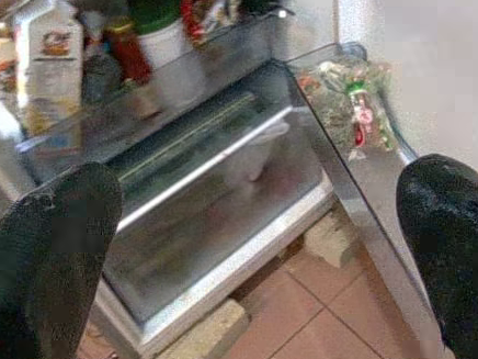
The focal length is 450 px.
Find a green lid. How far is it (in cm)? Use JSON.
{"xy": [152, 15], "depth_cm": 65.6}
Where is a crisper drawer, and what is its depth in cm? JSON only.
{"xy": [191, 176], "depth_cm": 65.6}
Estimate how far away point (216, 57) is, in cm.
72.0
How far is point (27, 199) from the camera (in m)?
0.077
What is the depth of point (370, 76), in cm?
58.9
